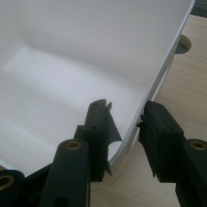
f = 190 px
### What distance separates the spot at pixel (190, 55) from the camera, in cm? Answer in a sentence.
The camera is separated from the spot at pixel (190, 55) by 30.0 cm.

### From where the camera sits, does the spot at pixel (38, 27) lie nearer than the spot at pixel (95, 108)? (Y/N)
N

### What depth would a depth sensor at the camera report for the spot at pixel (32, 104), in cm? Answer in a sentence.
The camera sees the spot at pixel (32, 104) at a depth of 26.5 cm.

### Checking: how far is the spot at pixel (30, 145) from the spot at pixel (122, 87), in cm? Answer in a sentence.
Taking depth into account, the spot at pixel (30, 145) and the spot at pixel (122, 87) are 14.5 cm apart.

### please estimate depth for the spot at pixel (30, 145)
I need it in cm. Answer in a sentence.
The camera sees the spot at pixel (30, 145) at a depth of 23.6 cm.

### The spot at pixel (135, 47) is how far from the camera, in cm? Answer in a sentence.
In camera coordinates, the spot at pixel (135, 47) has a depth of 23.7 cm.

